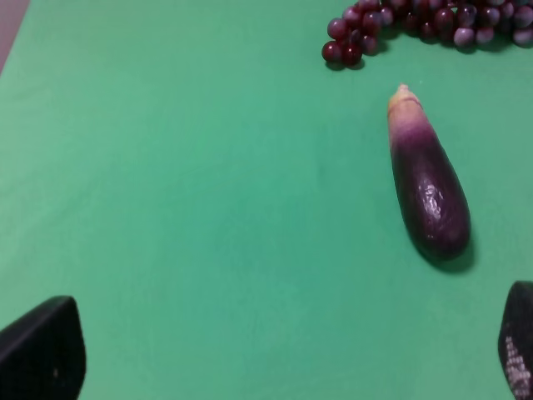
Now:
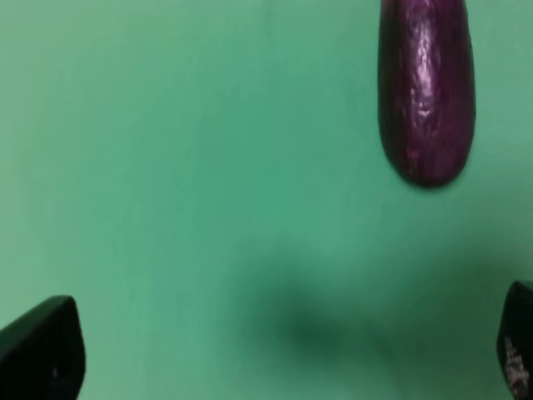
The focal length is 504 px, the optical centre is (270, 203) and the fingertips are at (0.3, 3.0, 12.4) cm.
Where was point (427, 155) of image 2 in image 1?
[438, 223]
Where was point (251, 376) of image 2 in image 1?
out of view
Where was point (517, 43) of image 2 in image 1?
[487, 173]
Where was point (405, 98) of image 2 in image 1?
[416, 192]
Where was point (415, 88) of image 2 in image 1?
[421, 185]
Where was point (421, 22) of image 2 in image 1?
[416, 150]
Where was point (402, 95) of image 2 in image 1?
[413, 191]
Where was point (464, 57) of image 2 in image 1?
[449, 168]
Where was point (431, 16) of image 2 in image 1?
[421, 147]
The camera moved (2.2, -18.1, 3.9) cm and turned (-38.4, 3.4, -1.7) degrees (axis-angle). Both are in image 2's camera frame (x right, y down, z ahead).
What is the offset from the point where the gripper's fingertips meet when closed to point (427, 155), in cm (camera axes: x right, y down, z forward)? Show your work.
Match in image 1: (438, 223)
Lens distortion: small
With the camera's turn undone = (438, 223) rotated by (38.4, -3.4, 1.7) degrees = (444, -155)
Shift in y = -155 − 155 = -310 px
Pixels from centre = -155 − 203 = -358 px
Depth = (focal length × move down − pixels from centre × move ahead) ÷ shift = (504 × (-18.1) − (-358) × 3.9) ÷ (-310) = (-9122.4 − (-1396.2)) ÷ (-310) = -7726.2 ÷ (-310) = 24.9 cm
Right of the camera = (x − centre x) × depth ÷ focal length = (427 − 270) × 24.9 ÷ 504 = 7.8 cm
Down from the camera = (y − centre y) × depth ÷ focal length = (155 − 203) × 24.9 ÷ 504 = -2.4 cm
Offset = (right, down, depth) − fingertips = (7.8, -2.4, 24.9) − (0.3, 3.0, 12.4) = (7.5, -5.4, 12.5) cm
Is that point where the fingertips would close? no
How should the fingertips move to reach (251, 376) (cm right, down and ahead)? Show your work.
Match in image 1: out of view, so can't triangulate
Depth ≈ 28.7 cm
Right of the camera = (x − centre x) × depth ÷ focal length = (251 − 270) × 28.7 ÷ 504 = -1.1 cm
Down from the camera = (y − centre y) × depth ÷ focal length = (376 − 203) × 28.7 ÷ 504 = 9.9 cm
Offset = (right, down, depth) − fingertips = (-1.1, 9.9, 28.7) − (0.3, 3.0, 12.4) = (-1.4, 6.9, 16.3) cm
Is that point where the fingertips would close? no
